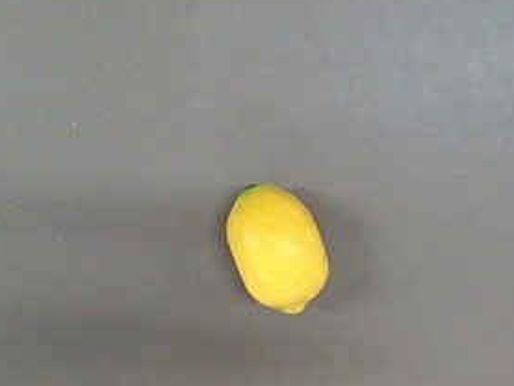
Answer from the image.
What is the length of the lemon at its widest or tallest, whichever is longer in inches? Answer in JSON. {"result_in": 3.5}
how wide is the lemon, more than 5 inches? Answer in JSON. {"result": false}
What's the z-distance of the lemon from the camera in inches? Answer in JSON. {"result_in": 18.6}
